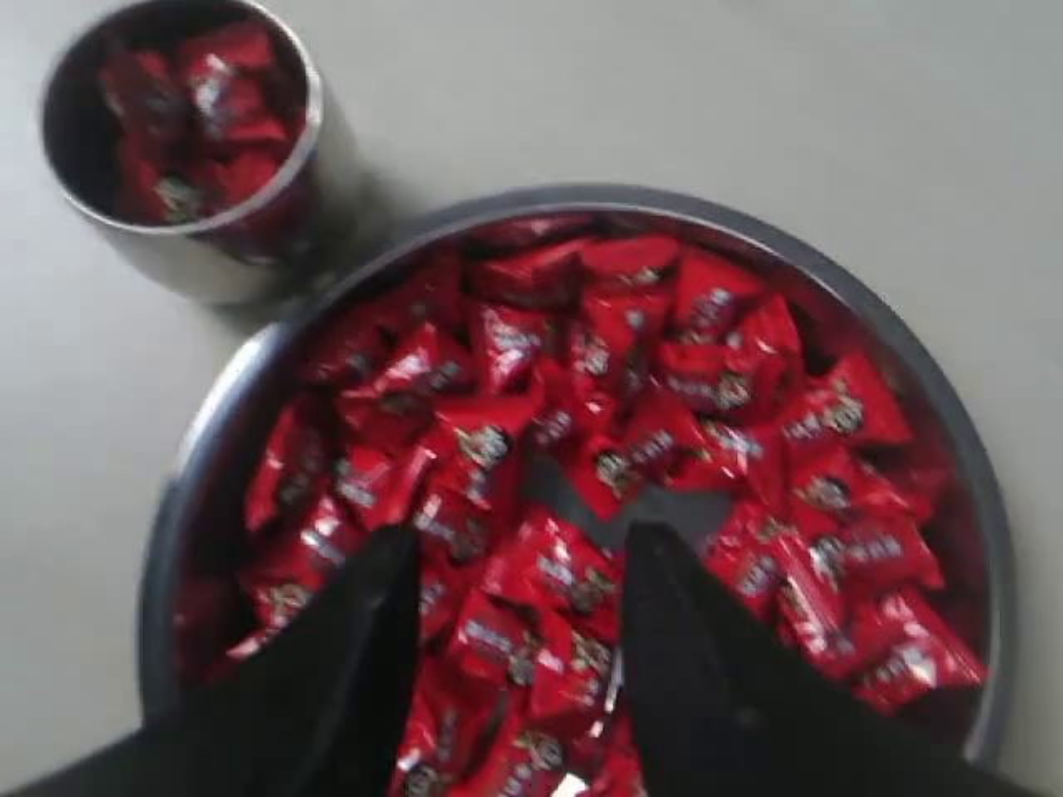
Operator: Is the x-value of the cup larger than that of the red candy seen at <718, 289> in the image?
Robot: no
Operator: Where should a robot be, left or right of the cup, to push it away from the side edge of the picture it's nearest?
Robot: left
